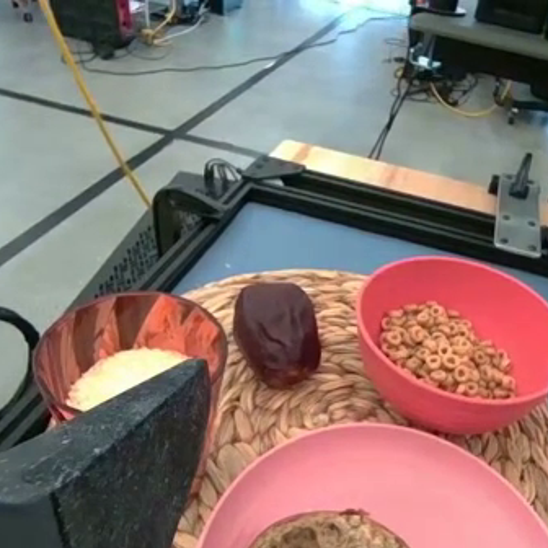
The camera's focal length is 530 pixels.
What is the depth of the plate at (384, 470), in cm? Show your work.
Actual size ≈ 17.9 cm
Edges: (217, 504), (527, 504)
Size in the image = 527 - 217 = 310 px
Distance = focal length · actual size / size in the image = 530 · 17.9 / 310 = 30.6 cm
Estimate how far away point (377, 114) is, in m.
3.15
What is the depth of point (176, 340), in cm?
30.0
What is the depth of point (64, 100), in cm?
278.3
